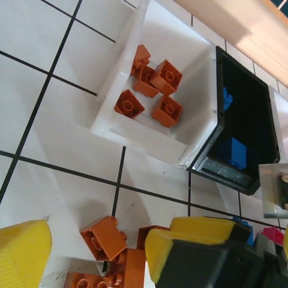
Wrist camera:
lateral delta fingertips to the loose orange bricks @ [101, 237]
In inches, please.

It's 2.1 inches to the left.

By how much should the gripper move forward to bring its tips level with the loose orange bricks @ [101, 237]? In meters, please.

Roughly 0.072 meters ahead of the tips.

